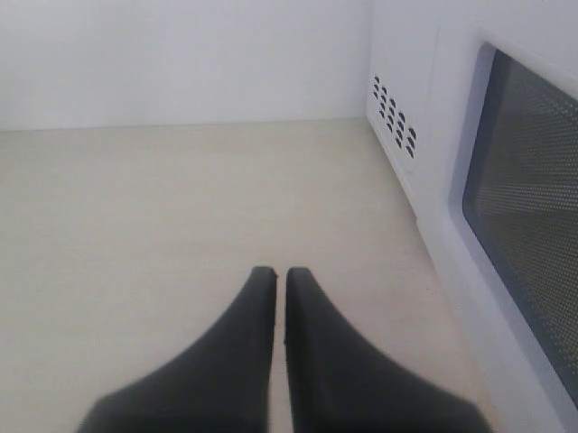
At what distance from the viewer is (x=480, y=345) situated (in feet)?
0.961

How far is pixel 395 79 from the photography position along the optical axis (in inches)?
18.98

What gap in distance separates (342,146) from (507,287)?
1.154 ft

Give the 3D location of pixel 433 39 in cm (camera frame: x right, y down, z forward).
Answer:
(11.9, -12.7, 36.3)

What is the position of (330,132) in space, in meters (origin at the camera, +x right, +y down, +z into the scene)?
(0.062, -0.091, 0.628)

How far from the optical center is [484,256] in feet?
0.961

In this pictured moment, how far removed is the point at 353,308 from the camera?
354 millimetres

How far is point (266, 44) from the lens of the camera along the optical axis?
597mm

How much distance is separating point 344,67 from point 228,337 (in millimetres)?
584

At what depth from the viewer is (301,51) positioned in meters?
0.604

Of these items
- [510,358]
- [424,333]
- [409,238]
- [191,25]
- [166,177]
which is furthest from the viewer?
[191,25]

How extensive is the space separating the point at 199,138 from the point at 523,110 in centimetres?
46.0

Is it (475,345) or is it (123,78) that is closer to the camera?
(475,345)

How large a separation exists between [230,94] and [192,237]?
0.273 metres

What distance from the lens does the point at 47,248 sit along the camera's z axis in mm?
432

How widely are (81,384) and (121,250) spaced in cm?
14.3

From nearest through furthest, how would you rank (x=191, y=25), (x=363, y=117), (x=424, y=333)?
(x=424, y=333) → (x=191, y=25) → (x=363, y=117)

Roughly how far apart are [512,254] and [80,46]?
57.1 cm

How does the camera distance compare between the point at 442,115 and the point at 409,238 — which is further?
the point at 409,238

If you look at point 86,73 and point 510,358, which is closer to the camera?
point 510,358

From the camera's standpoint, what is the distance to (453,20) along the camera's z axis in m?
0.322

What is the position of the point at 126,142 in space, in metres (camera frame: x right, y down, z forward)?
(-0.222, -0.074, 0.620)

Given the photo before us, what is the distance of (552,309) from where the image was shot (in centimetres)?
22.1
